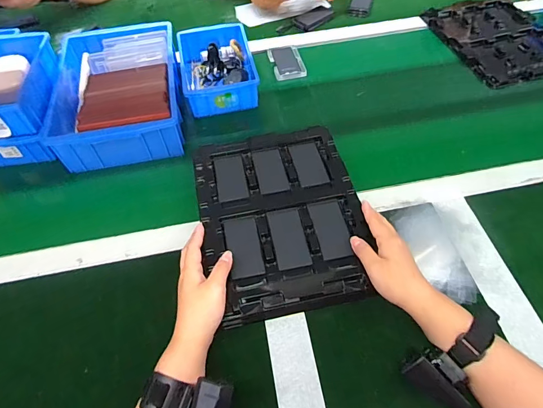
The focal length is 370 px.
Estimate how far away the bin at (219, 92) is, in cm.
72.4
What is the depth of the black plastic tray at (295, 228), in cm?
52.1
